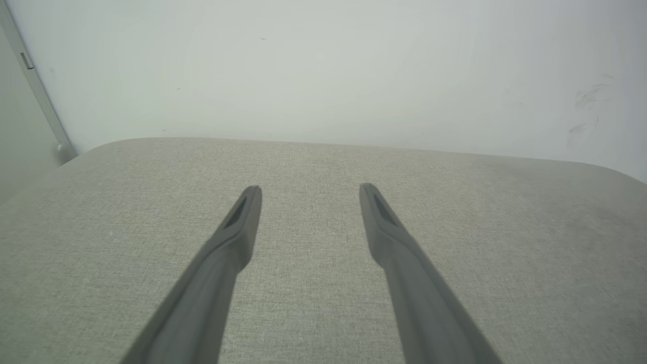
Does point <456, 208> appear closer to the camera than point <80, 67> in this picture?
Yes
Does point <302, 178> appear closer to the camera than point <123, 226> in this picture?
No
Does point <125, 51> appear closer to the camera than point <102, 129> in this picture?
Yes
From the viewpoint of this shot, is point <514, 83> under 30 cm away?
No
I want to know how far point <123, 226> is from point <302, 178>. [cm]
~21.2 cm
